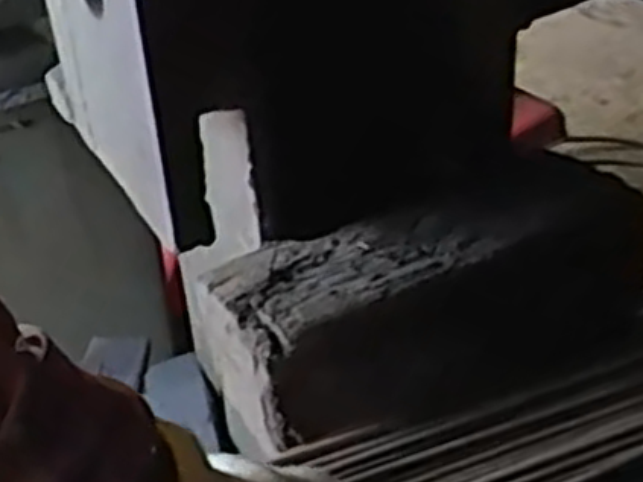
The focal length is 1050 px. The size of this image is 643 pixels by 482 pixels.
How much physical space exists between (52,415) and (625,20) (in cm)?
173.7

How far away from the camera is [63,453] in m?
0.283

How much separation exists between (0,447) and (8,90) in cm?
52.2

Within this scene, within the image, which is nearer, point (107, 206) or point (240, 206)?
point (240, 206)

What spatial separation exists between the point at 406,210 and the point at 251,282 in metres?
0.100

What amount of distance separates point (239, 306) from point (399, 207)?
116 millimetres

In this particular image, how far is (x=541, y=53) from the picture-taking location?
5.966 ft

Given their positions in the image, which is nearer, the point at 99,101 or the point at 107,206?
the point at 99,101

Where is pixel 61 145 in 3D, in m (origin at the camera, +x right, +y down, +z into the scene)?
(-0.201, -0.074, 0.806)

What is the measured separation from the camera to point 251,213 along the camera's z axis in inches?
21.74

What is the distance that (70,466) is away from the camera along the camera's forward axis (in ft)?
0.929

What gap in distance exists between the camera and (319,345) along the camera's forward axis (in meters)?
0.503

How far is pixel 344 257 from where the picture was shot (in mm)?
544

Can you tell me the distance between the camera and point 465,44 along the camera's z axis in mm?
614

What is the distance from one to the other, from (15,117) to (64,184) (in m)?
0.065

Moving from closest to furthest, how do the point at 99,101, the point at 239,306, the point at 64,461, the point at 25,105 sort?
the point at 64,461
the point at 99,101
the point at 239,306
the point at 25,105

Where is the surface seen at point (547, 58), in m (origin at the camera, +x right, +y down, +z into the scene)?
(0.376, -0.304, 1.798)

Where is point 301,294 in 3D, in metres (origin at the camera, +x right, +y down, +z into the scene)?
(-0.010, 0.026, 0.512)

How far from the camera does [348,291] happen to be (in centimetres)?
51.2

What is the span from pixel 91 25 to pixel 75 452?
18.8 centimetres

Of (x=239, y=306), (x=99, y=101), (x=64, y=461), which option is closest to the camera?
(x=64, y=461)

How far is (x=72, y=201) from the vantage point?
2.654 feet

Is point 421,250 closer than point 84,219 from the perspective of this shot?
Yes
